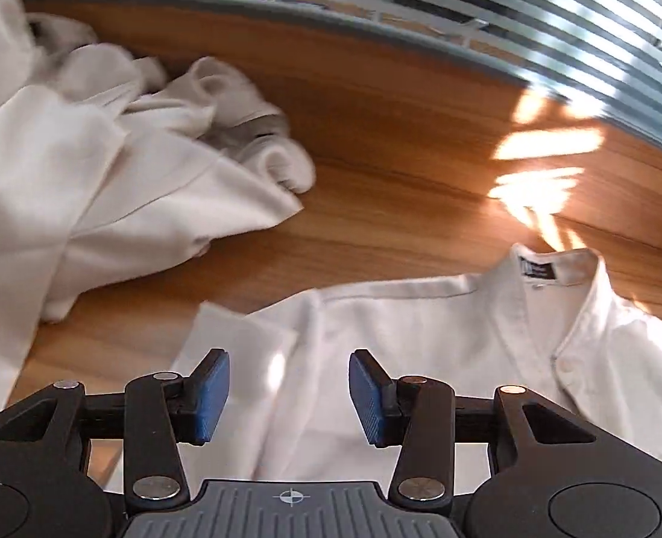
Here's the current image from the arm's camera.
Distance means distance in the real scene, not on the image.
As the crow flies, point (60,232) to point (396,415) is 8.7 inches.
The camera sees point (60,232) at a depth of 9.0 inches.
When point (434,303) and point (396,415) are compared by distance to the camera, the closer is point (396,415).
